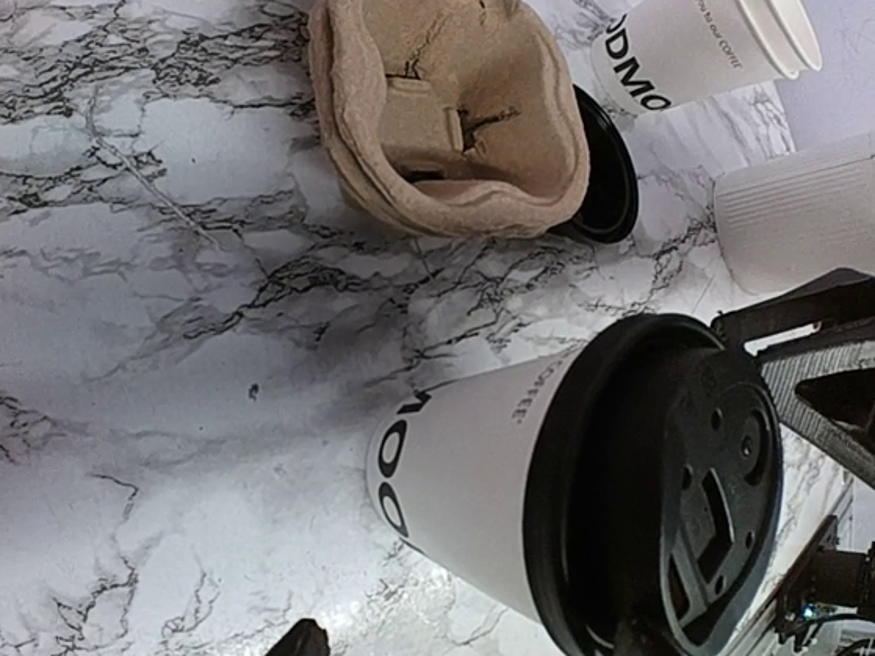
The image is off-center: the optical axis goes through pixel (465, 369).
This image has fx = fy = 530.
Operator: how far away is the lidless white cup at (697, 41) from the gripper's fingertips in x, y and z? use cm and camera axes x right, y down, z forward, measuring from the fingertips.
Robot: (12.4, -22.9, 13.6)
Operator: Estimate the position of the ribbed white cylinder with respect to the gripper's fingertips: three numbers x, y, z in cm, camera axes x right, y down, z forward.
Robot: (23.4, -15.9, 21.4)
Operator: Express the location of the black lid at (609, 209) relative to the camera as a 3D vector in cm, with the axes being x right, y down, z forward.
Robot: (7.6, -8.3, 26.0)
